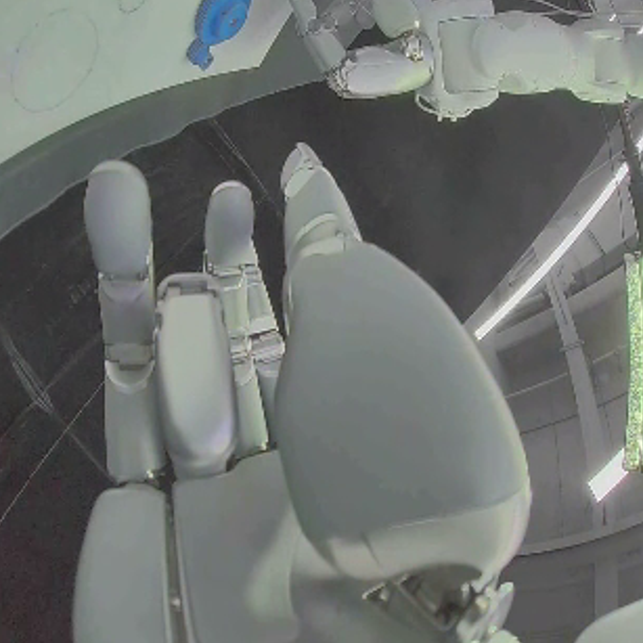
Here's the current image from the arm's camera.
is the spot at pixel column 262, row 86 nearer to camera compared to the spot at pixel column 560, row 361 yep
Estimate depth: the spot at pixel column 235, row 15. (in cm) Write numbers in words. nineteen centimetres
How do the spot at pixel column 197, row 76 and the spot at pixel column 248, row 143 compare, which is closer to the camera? the spot at pixel column 197, row 76
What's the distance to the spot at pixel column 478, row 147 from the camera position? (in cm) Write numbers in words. eighty-six centimetres
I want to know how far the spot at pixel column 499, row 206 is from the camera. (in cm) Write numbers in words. ninety-nine centimetres
